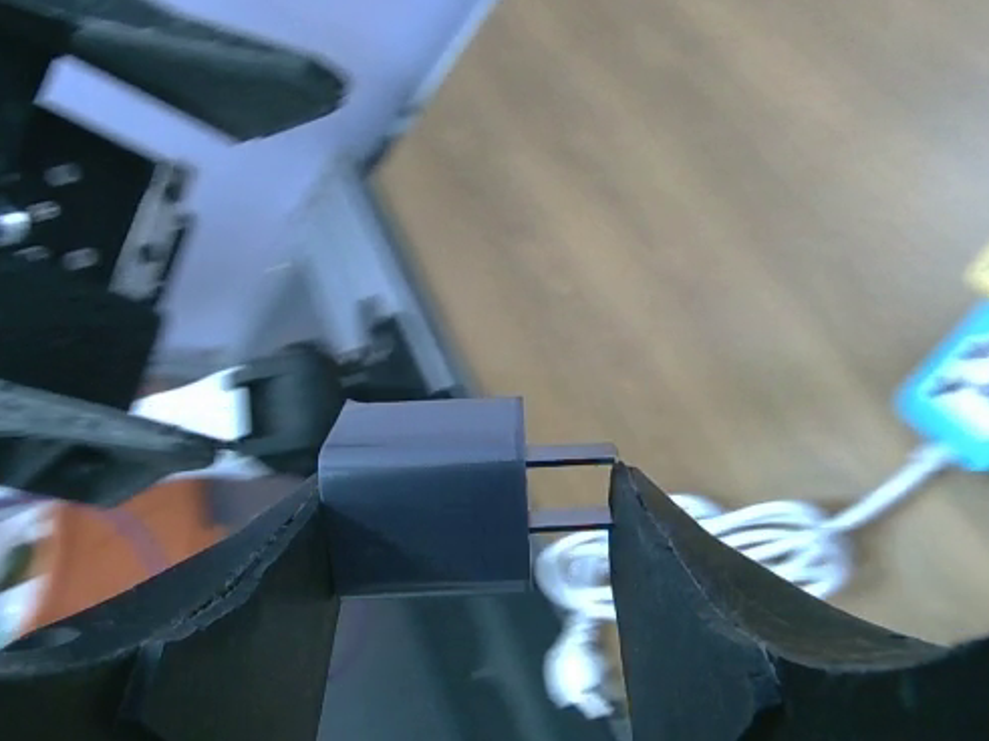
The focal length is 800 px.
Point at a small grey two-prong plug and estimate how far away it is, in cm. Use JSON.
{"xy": [426, 504], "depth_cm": 12.6}
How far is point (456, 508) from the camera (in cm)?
12.6
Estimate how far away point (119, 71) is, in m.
0.21
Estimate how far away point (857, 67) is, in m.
0.41
